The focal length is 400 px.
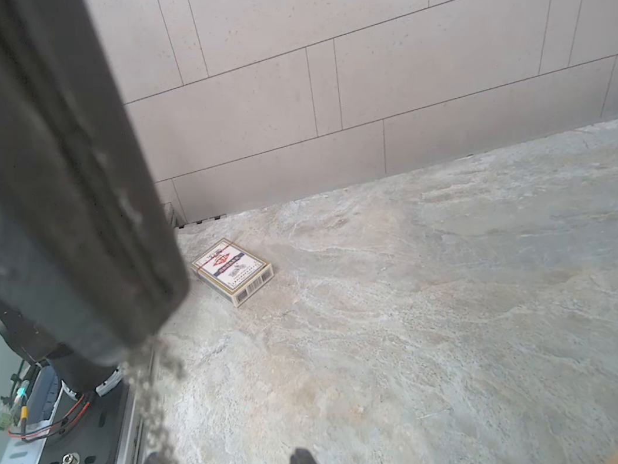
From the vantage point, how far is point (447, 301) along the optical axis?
413 millimetres

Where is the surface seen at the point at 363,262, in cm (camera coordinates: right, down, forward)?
(5.5, 3.4, 46.8)

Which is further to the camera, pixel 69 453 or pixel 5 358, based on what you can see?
pixel 5 358

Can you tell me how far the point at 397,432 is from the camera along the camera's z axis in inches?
12.57

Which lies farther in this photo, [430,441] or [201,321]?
[201,321]

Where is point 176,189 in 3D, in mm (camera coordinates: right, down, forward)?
(-227, -66, 641)

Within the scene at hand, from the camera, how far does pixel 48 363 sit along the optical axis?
0.371 meters

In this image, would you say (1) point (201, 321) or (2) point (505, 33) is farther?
(2) point (505, 33)

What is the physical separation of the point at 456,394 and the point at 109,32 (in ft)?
1.851

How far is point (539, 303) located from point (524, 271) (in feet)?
0.128

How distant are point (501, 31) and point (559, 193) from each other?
0.232 m

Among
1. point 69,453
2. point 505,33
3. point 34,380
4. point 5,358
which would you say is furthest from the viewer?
point 505,33

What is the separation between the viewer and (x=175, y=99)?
22.31 inches

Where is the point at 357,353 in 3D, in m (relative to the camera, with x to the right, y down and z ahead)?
(0.040, 0.104, 0.378)

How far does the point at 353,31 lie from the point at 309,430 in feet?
1.559

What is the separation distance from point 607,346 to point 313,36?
44.8 centimetres

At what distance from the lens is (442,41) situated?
0.598m

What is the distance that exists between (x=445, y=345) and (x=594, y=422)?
3.96 inches

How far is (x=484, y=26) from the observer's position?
1.964ft

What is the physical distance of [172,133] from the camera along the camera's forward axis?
1.946ft

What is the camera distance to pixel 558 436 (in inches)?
12.23

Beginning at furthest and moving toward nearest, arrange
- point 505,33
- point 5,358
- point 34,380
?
point 505,33 > point 5,358 > point 34,380

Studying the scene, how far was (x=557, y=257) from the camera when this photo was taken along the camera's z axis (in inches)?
17.24
